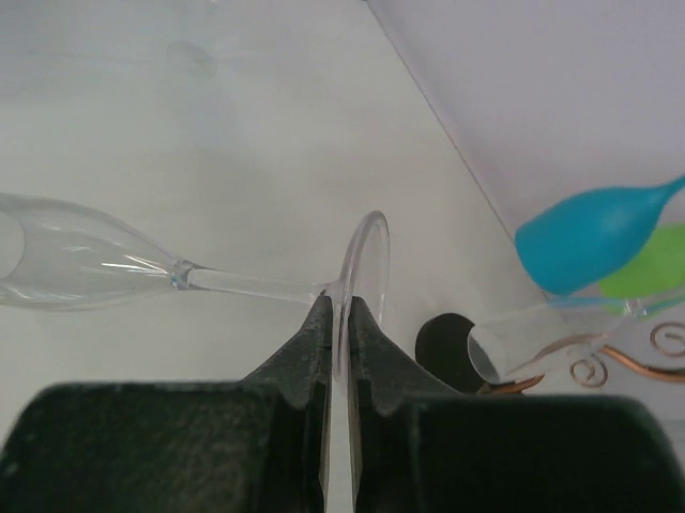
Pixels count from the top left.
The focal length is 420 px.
I need to know if the surface at (363, 145) is closer than 31 centimeters to the camera.
(A) No
(B) Yes
A
What's the distance to the surface at (627, 197) from the camera position?
(A) 33.4 centimeters
(B) 61.4 centimeters
A
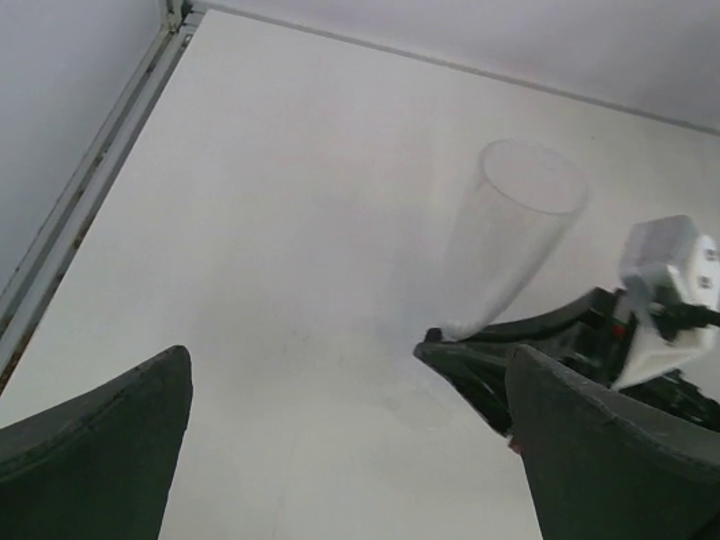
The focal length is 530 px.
I need to know if the surface at (649, 459) is closer than 10 centimeters to the camera.
(A) No
(B) Yes
B
What's the distance to the surface at (342, 184) from the camera position?
(A) 182.9 centimeters
(B) 101.5 centimeters
(C) 56.3 centimeters
C
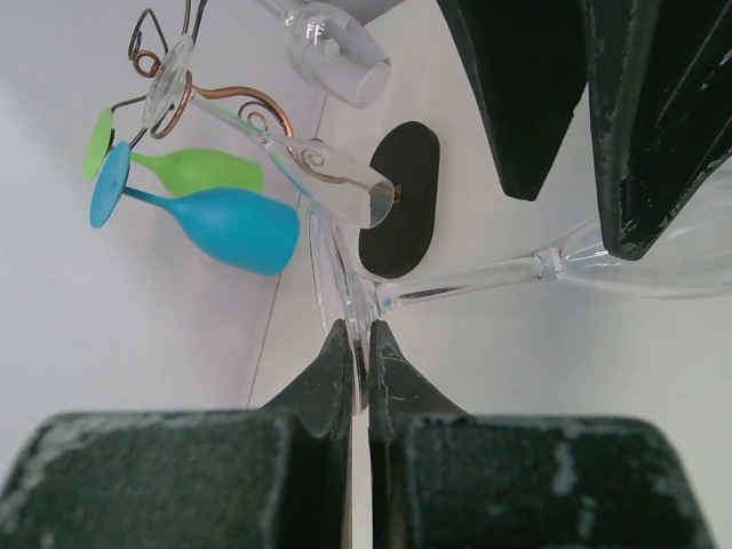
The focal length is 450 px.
I need to know if the surface at (136, 209) is closer than 30 centimeters to the camera.
(A) No
(B) Yes
A
What's the distance to the surface at (65, 180) from the camera position?
(A) 61.3 centimeters
(B) 37.8 centimeters
A
